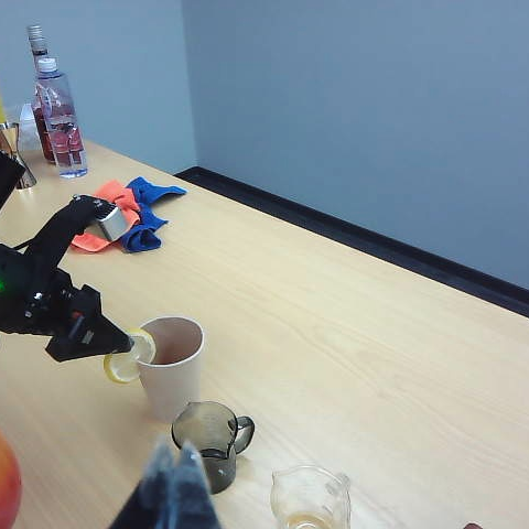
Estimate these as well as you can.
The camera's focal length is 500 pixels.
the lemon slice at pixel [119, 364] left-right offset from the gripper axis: 9.5 cm left
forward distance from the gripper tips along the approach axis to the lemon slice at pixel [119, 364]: 28.4 cm
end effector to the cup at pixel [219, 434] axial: 26.0 cm
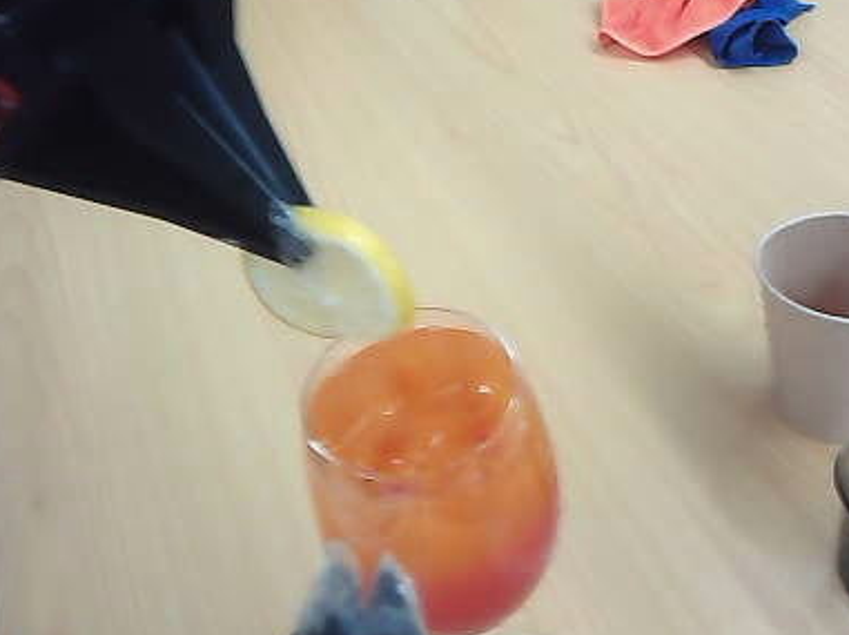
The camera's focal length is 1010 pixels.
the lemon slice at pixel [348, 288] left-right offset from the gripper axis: 2.7 cm left
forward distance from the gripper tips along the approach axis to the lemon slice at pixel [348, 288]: 16.9 cm
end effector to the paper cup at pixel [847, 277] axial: 33.9 cm
